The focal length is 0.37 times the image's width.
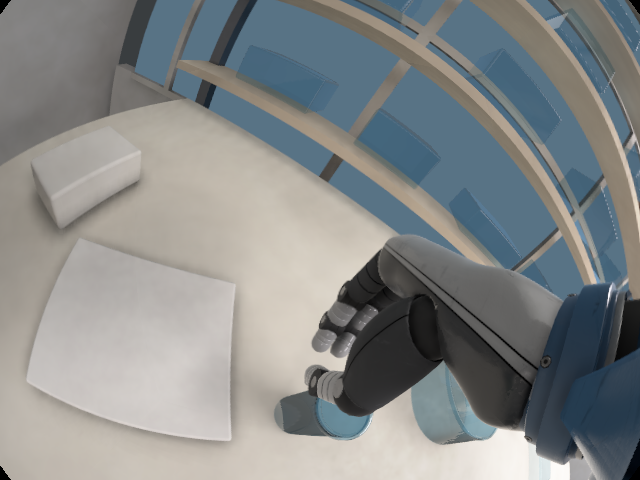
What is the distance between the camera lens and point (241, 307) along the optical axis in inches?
14.59

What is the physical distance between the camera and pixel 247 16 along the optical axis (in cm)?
63.9

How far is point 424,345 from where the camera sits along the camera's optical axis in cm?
8.6

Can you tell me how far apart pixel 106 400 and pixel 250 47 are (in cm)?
126.2

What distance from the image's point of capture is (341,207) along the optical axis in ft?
2.517

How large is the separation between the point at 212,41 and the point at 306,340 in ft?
4.427

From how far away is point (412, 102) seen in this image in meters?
0.786

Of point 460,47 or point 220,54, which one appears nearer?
point 460,47

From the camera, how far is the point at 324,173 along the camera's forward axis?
1041 millimetres

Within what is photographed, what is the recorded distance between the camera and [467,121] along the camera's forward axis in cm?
75.0

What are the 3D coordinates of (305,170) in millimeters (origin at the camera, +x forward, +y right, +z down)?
(816, -52, -248)

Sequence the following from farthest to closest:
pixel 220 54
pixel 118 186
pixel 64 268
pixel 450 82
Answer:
pixel 220 54, pixel 450 82, pixel 118 186, pixel 64 268

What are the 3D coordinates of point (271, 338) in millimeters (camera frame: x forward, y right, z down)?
(361, -80, 163)

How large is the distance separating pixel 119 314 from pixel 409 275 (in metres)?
0.351

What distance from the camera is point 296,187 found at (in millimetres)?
707

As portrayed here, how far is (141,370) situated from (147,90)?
1.697 m

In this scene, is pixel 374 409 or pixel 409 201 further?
pixel 409 201

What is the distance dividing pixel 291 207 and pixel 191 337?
1.408ft

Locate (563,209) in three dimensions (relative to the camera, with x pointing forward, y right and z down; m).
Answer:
(0.520, 0.879, -0.110)

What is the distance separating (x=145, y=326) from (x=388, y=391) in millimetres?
311

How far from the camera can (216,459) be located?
0.189 metres

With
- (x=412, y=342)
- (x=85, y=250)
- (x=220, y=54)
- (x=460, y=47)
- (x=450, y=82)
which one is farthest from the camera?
(x=220, y=54)

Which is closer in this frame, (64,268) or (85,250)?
(64,268)
